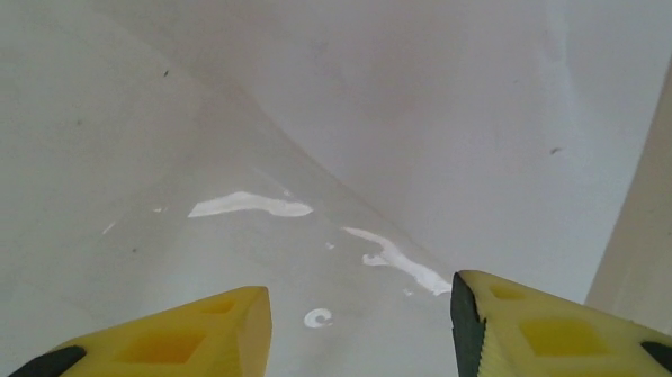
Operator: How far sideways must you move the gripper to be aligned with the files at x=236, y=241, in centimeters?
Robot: 3.7 to the left
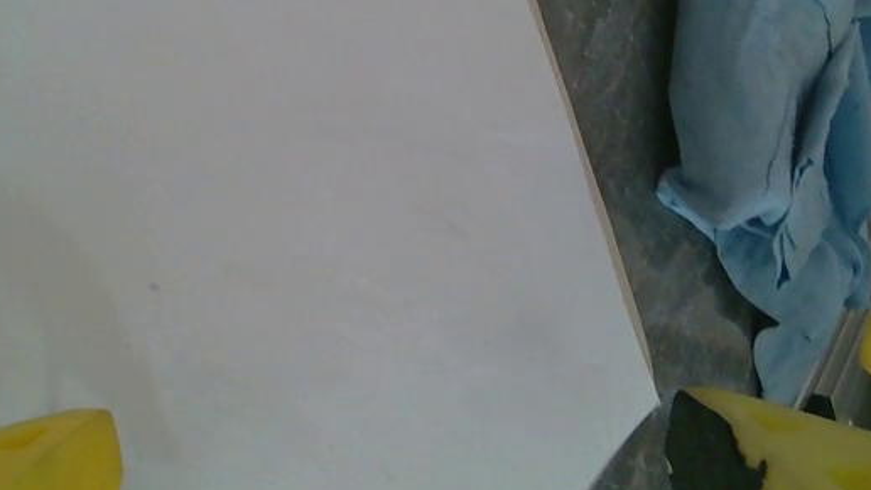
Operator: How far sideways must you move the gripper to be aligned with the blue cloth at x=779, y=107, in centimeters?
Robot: 16.9 to the right
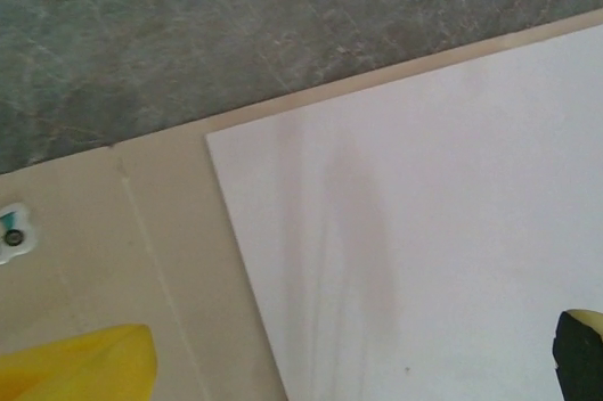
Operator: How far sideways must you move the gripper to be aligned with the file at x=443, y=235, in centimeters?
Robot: 3.4 to the right
